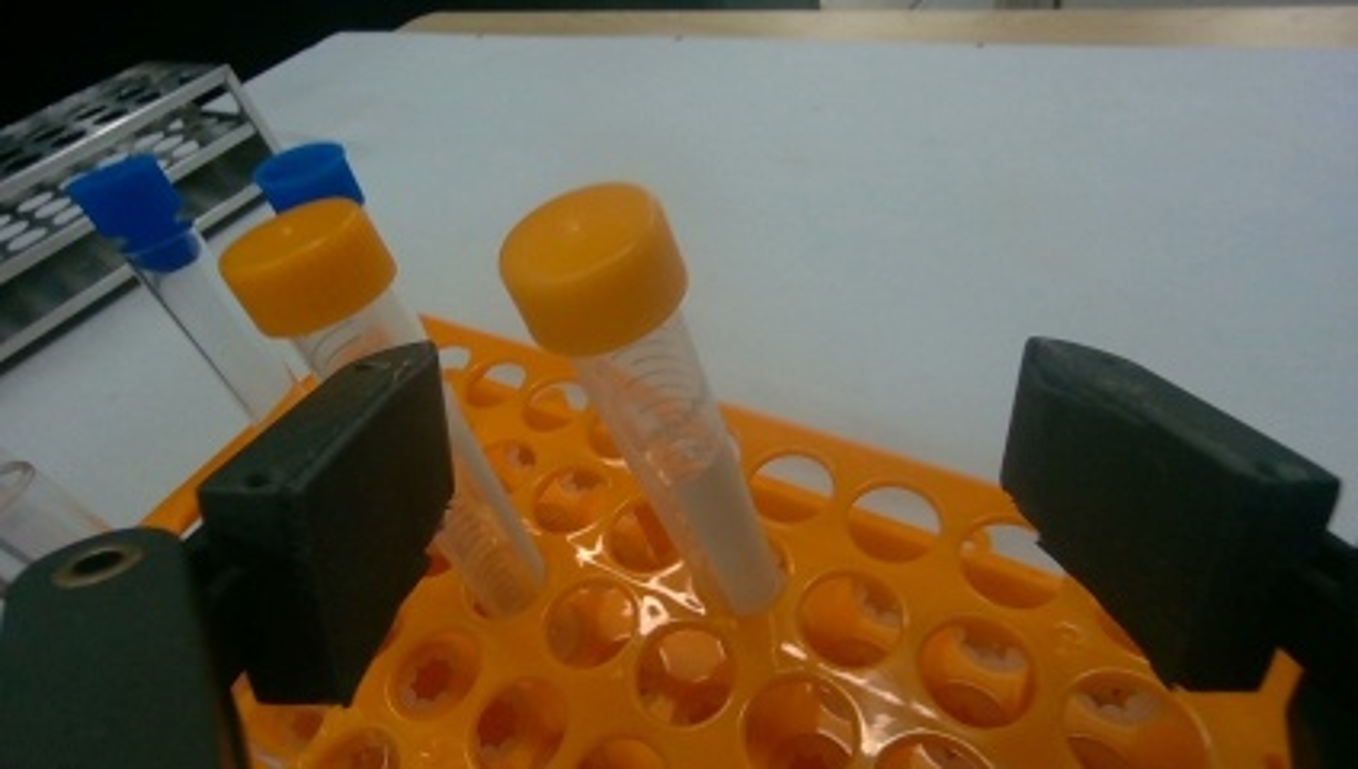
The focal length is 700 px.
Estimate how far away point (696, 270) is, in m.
0.29
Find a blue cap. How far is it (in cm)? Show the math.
Position in the image: (302, 174)
Edges: (258, 182), (350, 171)
Size in pixels = sqrt((350 - 258)^2 + (182 - 171)^2) = 93 px
Actual size ≈ 1.6 cm
Depth = focal length * actual size / size in pixels = 700 * 1.6 / 93 = 12.0 cm
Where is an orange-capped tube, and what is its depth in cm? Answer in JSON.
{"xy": [590, 264], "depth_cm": 7.9}
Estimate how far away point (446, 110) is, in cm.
47.7
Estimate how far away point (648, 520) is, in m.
0.16
